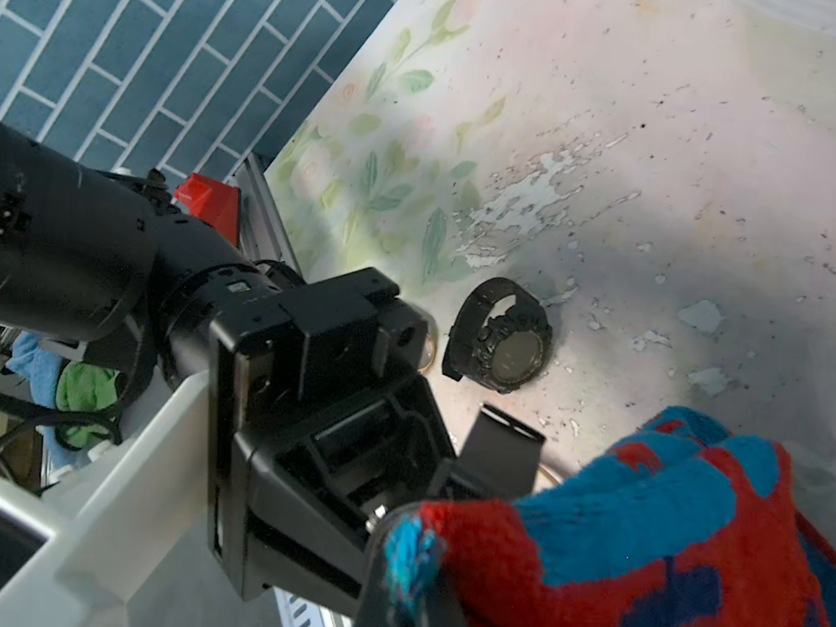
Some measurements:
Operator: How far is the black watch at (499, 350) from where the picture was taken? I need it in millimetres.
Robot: Its depth is about 337 millimetres.
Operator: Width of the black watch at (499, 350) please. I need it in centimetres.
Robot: roughly 6.6 centimetres
